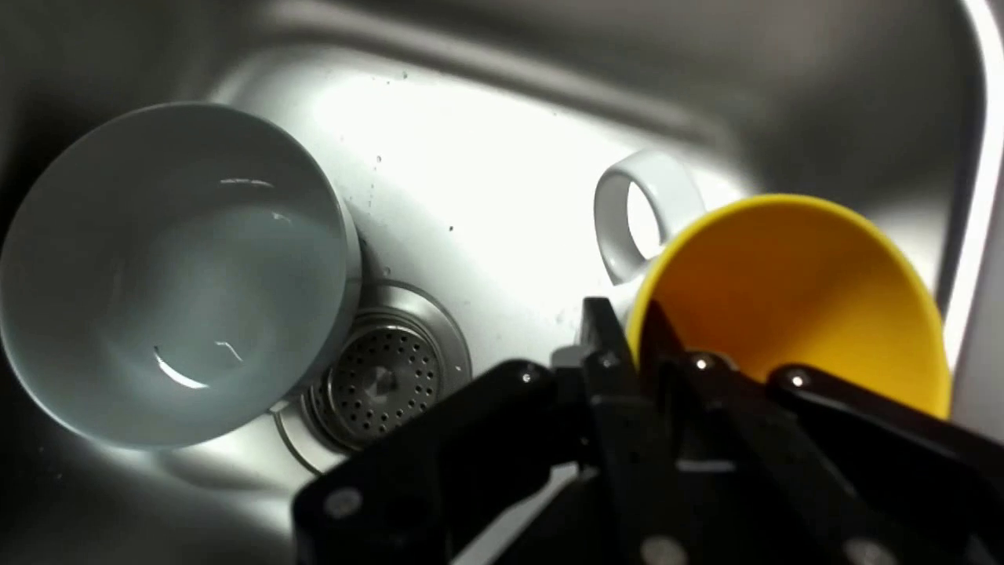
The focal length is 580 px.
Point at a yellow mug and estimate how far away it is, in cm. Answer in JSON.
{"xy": [782, 285], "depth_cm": 18.3}
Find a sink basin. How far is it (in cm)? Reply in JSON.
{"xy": [465, 107], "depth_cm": 36.1}
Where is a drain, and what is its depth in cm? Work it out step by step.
Location: (402, 366)
Edge pixels: (304, 409), (446, 314)
Span in pixels = sqrt((446 - 304)^2 + (409 - 314)^2) = 171 px
True span ≈ 10.2 cm
Distance = focal length * true span / span in pixels = 580 * 10.2 / 171 = 34.6 cm
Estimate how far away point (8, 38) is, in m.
0.278
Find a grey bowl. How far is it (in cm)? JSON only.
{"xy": [179, 260], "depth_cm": 35.6}
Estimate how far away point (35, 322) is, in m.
0.299
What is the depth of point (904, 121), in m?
0.231
